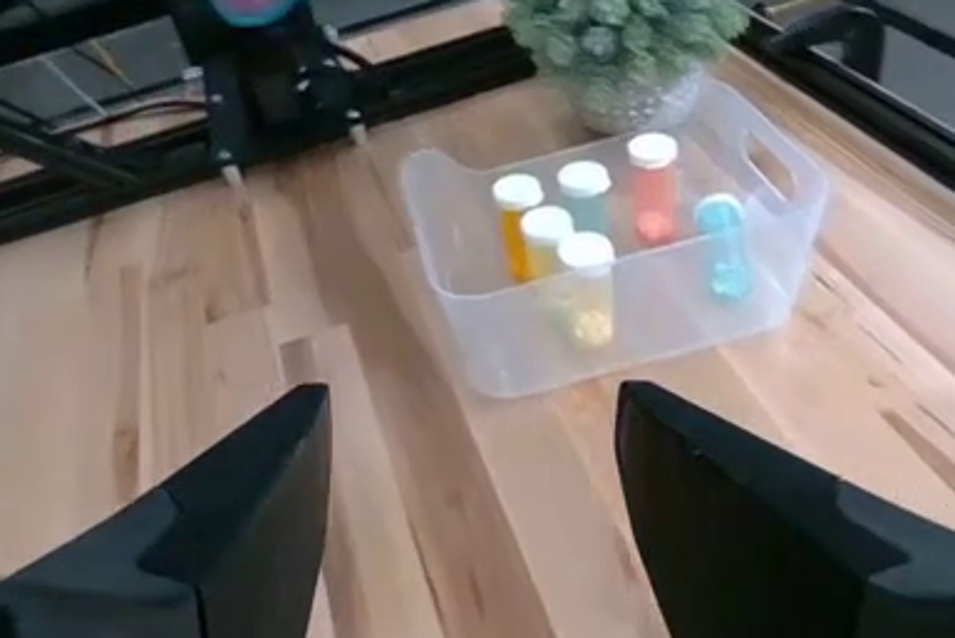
1. what's the forward distance to the wider white cap seen at (586, 254) from the fingertips along the gripper's pointing direction
Tell me briefly.
Estimated 279 millimetres.
2. to point at the green plant how must the gripper move in left right and up down
Answer in a sentence.
You'd go 121 millimetres to the right and 32 millimetres up.
3. How far is the green plant beyond where the jaws currently end, along the gripper axis? Tell me briefly.
Approx. 420 millimetres.
4. Work out how far the gripper fingertips are from the white round cap seen at (517, 189). Tell me briefly.
347 millimetres away.
